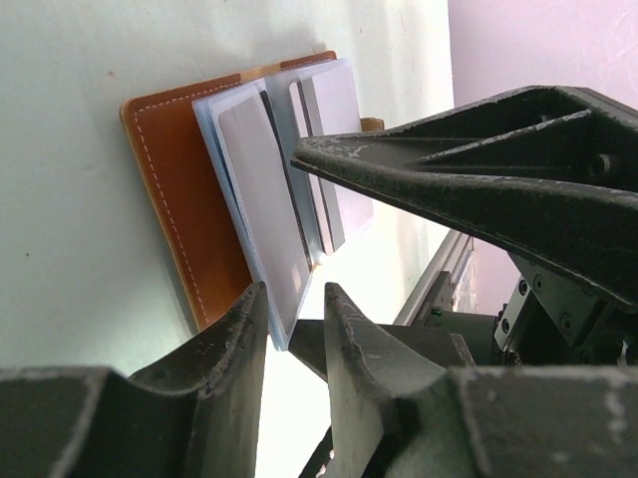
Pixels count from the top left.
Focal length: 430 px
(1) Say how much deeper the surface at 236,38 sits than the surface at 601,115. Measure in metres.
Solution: 0.059
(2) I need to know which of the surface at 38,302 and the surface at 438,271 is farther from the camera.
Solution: surface at 438,271
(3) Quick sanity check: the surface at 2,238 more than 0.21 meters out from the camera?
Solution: No.
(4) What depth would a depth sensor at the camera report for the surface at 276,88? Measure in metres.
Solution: 0.184
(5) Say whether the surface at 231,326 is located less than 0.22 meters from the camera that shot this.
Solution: Yes.
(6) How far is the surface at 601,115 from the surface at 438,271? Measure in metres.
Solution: 0.375
